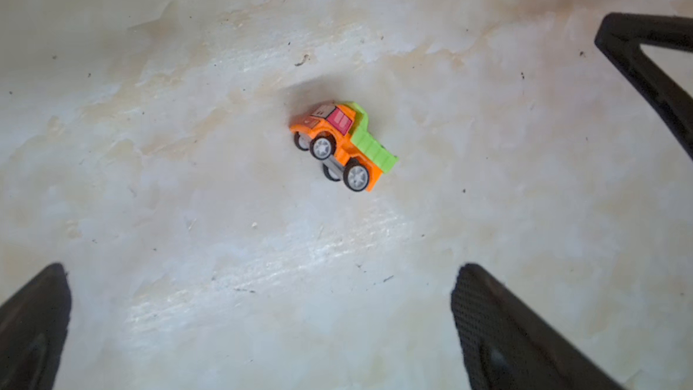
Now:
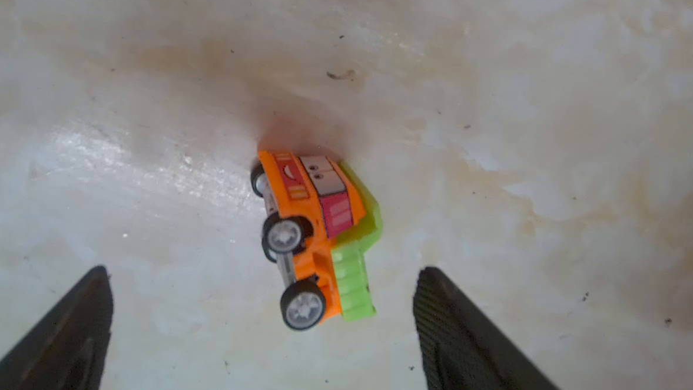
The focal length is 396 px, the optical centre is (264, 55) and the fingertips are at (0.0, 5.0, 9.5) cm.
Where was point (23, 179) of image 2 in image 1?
[186, 232]
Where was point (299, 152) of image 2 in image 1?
[309, 113]
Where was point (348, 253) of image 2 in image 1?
[359, 135]
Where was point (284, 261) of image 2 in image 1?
[330, 161]
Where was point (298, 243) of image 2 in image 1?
[331, 147]
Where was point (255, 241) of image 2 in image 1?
[321, 176]
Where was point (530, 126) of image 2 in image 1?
[413, 13]
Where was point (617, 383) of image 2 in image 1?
[588, 109]
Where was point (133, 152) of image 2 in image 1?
[230, 176]
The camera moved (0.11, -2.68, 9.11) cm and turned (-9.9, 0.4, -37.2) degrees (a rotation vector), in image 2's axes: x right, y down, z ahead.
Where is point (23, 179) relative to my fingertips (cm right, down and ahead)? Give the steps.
Same point in image 1: (186, 232)
Lens distortion: small, but non-square pixels can throw off triangulation
Depth ≈ 12.5 cm
Right of the camera ≈ -7.6 cm
Down from the camera ≈ 3.7 cm
From the fingertips = (right, down, depth) - fingertips = (-7.6, 3.7, 12.5) - (0.0, 5.0, 9.5) = (-7.6, -1.3, 3.0) cm
Between the fingers? no
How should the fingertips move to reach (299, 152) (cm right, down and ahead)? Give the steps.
Same point in image 1: (309, 113)
Lens distortion: small
Corrected for the turn = (309, 113) rotated by (9.9, -0.4, 37.2) degrees = (283, 63)
Shift in y = 63 - 152 = -89 px
Pixels from centre = 63 - 55 = 8 px
Depth = (focal length × move down - pixels from centre × move ahead) / shift = (396 × (-2.68) - 8 × 9.11) / (-89) = (-1061.28 - 72.88) / (-89) = -1134.16 / (-89) = 12.7 cm
Right of the camera ≈ 1.1 cm
Down from the camera ≈ 2.9 cm
From the fingertips = (right, down, depth) - fingertips = (1.1, 2.9, 12.7) - (0.0, 5.0, 9.5) = (1.1, -2.1, 3.2) cm
Between the fingers? no
